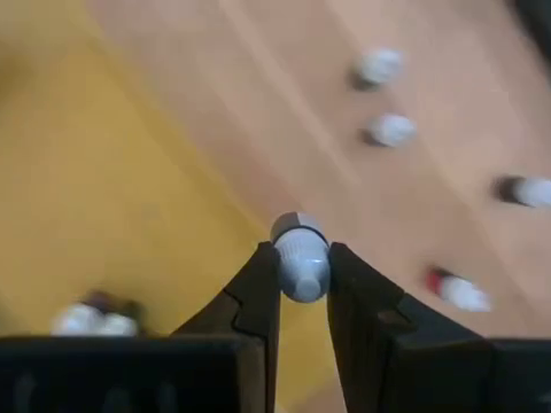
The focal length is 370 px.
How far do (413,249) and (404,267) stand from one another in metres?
0.014

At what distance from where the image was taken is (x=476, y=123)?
0.254 meters

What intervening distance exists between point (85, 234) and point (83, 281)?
0.105ft

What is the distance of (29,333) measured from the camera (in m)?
0.244

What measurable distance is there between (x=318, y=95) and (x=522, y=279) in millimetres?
197

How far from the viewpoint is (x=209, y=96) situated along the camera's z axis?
238 millimetres

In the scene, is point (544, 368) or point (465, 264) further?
point (465, 264)

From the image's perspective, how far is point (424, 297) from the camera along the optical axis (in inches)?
10.44

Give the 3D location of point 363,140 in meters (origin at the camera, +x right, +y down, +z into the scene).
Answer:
(0.058, -0.044, 0.249)

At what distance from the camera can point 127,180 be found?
23.9 cm

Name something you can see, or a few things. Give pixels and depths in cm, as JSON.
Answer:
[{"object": "tiny pale food coloring bottle", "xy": [302, 258], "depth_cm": 9.6}]

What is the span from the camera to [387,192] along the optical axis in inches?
10.02

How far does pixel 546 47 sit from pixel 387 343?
10.98 inches

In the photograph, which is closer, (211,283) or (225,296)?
(225,296)

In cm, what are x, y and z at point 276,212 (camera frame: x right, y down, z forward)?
(0.0, 0.4, 25.0)

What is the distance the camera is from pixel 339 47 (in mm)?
241

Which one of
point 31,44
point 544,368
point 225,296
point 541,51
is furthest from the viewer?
point 541,51

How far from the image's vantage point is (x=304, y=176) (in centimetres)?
24.9
